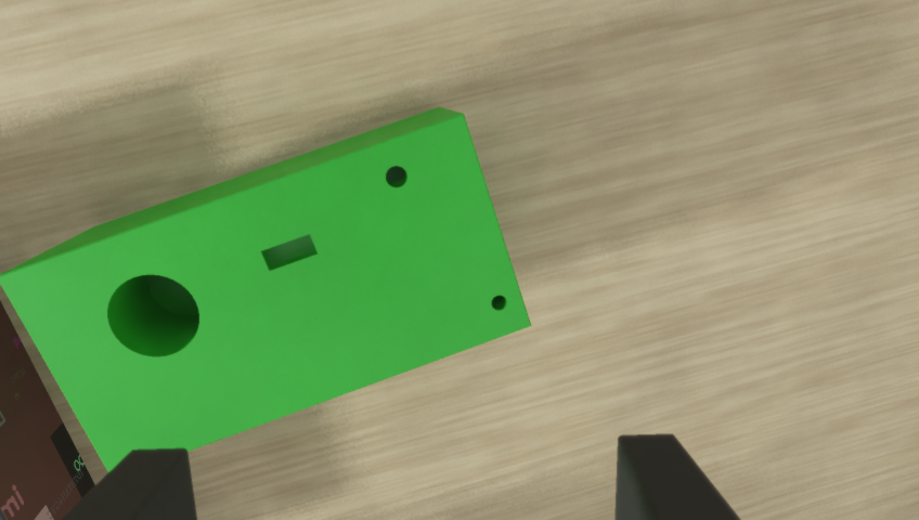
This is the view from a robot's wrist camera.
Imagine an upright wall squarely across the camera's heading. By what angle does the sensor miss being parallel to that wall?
73 degrees
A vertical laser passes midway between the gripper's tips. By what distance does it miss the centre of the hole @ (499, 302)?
4 cm
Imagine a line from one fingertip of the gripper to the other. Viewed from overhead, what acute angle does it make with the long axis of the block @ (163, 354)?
17 degrees
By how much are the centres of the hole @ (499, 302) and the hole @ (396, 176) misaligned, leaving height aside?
5 cm
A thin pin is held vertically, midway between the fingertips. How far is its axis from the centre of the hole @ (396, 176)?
4 cm
